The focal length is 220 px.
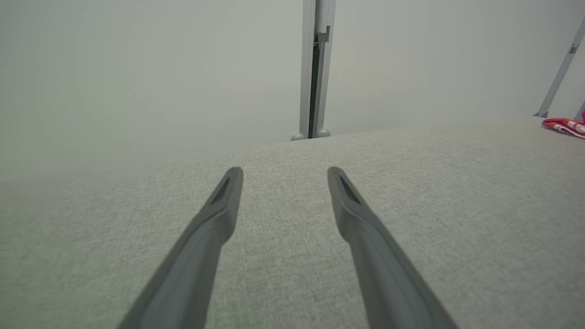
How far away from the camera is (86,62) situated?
0.440 metres

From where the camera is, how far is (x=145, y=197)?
0.633ft

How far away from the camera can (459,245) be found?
0.462ft

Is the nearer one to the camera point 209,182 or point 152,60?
point 209,182

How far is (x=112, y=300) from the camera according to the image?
113 millimetres

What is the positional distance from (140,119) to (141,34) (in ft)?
0.617

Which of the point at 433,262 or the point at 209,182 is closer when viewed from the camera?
the point at 433,262

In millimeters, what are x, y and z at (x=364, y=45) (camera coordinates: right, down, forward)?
(195, -349, 593)

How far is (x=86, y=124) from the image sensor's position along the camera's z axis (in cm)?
49.5

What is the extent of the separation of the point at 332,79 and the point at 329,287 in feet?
1.989

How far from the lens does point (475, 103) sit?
809mm

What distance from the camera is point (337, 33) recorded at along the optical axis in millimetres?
559

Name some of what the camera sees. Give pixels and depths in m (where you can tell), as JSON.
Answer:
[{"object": "grey metal post", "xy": [316, 69], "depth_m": 0.611}, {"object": "garment", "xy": [565, 125]}]

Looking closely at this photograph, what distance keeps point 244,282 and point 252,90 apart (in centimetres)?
53.0

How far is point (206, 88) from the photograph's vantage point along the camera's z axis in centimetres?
53.6

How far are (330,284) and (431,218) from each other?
0.317 feet

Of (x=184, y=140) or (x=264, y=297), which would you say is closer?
(x=264, y=297)

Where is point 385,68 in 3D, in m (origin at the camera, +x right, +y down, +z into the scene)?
(0.277, -0.310, 0.644)
